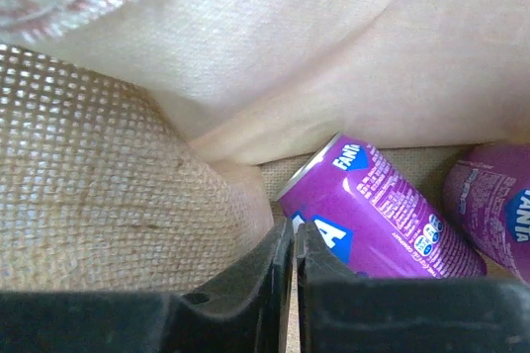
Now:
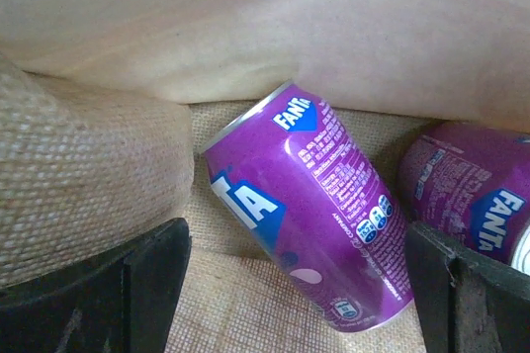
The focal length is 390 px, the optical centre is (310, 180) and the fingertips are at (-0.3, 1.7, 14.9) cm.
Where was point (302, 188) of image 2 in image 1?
[364, 215]
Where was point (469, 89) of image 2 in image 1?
[488, 114]
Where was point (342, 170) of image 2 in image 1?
[394, 197]
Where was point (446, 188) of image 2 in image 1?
[483, 198]
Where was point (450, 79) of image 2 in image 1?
[470, 109]
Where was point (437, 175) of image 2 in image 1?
[474, 190]
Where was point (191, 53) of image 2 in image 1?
[263, 124]
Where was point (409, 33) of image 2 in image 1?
[428, 79]
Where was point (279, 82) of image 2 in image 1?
[330, 135]
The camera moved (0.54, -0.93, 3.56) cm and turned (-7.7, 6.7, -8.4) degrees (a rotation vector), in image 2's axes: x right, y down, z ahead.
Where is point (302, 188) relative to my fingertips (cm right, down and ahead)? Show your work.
In image 1: (364, 215)
Lens distortion: small
Without the rotation = (364, 215) rotated by (7.7, -6.7, 8.4) degrees = (316, 167)
Parallax in y = 167 − 188 = -21 px
Pixels from centre = 167 − 180 = -13 px
Depth = (focal length × move down − pixels from centre × move ahead) ÷ parallax = (390 × (-0.93) − (-13) × 3.56) ÷ (-21) = (-362.7 − (-46.28)) ÷ (-21) = -316.42 ÷ (-21) = 15.1 cm
Right of the camera = (x − centre x) × depth ÷ focal length = (302 − 310) × 15.1 ÷ 390 = -0.3 cm
Down from the camera = (y − centre y) × depth ÷ focal length = (188 − 180) × 15.1 ÷ 390 = 0.3 cm
Offset = (right, down, depth) − fingertips = (-0.3, 0.3, 15.1) − (-0.3, 1.7, 14.9) = (0.0, -1.4, 0.2) cm
Between the fingers? maybe
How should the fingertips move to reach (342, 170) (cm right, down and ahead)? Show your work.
In image 1: (394, 197)
Lens distortion: small
Without the rotation = (394, 197) rotated by (7.7, -6.7, 8.4) degrees = (348, 153)
Parallax in y = 153 − 170 = -17 px
Pixels from centre = 153 − 180 = -27 px
Depth = (focal length × move down − pixels from centre × move ahead) ÷ parallax = (390 × (-0.93) − (-27) × 3.56) ÷ (-17) = (-362.7 − (-96.12)) ÷ (-17) = -266.58 ÷ (-17) = 15.7 cm
Right of the camera = (x − centre x) × depth ÷ focal length = (342 − 310) × 15.7 ÷ 390 = 1.3 cm
Down from the camera = (y − centre y) × depth ÷ focal length = (170 − 180) × 15.7 ÷ 390 = -0.4 cm
Offset = (right, down, depth) − fingertips = (1.3, -0.4, 15.7) − (-0.3, 1.7, 14.9) = (1.6, -2.1, 0.8) cm
Between the fingers? no
